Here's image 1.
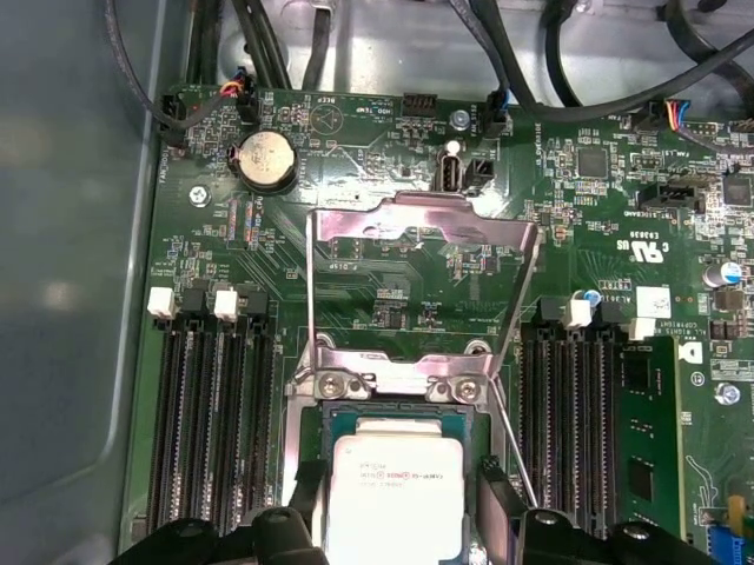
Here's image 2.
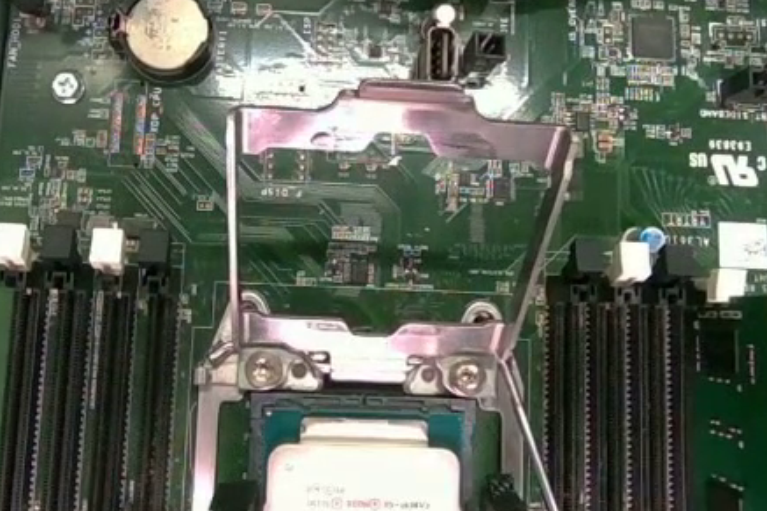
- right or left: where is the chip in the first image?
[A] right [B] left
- [A]
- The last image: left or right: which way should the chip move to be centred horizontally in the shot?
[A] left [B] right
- [A]
